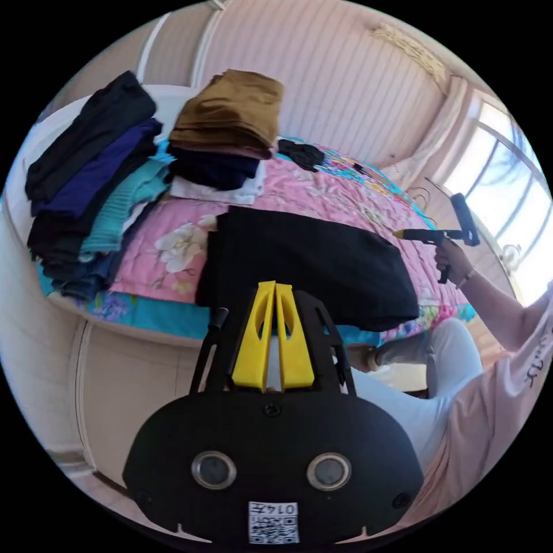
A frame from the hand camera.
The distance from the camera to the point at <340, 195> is 62.0 cm.
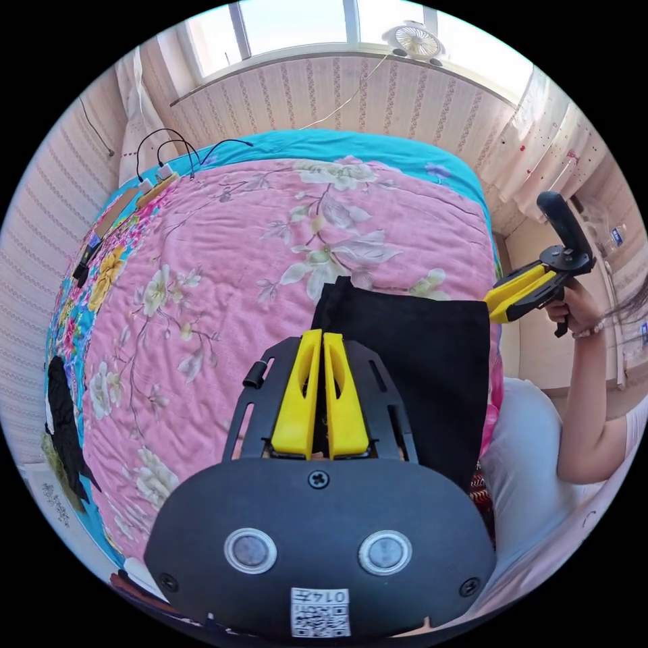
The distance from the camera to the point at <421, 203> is 29.8 cm.
